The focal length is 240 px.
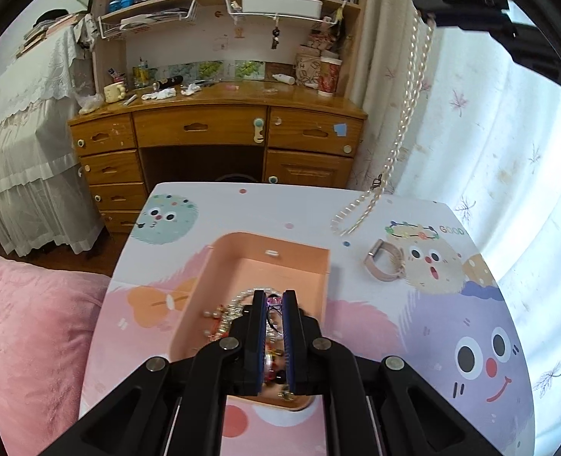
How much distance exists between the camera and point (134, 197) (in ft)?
2.94

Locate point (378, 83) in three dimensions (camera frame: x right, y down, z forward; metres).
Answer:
(0.342, -0.501, 0.654)

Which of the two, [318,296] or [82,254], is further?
[82,254]

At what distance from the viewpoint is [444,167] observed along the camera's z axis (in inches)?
18.45

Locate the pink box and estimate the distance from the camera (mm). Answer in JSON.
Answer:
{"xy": [309, 262], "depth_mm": 282}

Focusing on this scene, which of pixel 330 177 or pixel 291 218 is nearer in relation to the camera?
pixel 291 218

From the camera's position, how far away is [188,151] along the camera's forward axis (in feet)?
3.19

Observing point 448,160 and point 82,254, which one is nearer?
point 448,160

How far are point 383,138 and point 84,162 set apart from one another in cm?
116.4

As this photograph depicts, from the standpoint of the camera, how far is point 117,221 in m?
0.98

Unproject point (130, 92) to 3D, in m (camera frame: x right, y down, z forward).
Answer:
(-0.698, -0.657, 0.811)

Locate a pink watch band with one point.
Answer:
(384,264)

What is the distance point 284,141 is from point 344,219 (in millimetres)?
501

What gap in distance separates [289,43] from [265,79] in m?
0.25

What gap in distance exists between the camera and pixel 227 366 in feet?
0.21

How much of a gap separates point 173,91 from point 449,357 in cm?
102.2

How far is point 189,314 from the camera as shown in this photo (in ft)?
0.66

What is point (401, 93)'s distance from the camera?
1.711 feet

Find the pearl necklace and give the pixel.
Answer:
(411, 105)

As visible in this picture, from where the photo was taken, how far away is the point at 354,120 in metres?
0.73
